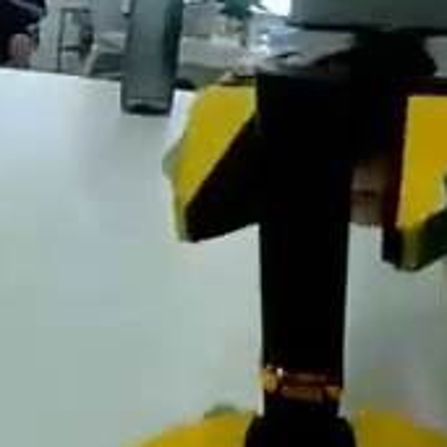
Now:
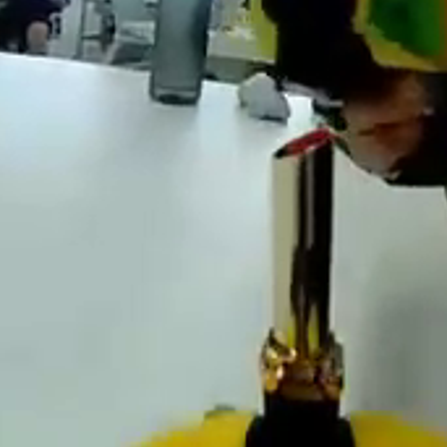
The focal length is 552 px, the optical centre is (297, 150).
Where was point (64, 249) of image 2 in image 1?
[41, 263]
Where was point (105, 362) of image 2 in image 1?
[83, 377]
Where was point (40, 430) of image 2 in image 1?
out of view
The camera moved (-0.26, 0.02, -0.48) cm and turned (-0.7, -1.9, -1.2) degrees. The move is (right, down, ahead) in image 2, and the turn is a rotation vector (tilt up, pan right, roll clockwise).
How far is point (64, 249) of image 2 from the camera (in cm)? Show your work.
Same point in image 1: (41, 263)
Lens distortion: too large to triangulate
Depth ≈ 28.5 cm
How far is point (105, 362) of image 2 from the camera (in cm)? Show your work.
Same point in image 1: (83, 377)
Lens distortion: too large to triangulate
Depth ≈ 20.1 cm
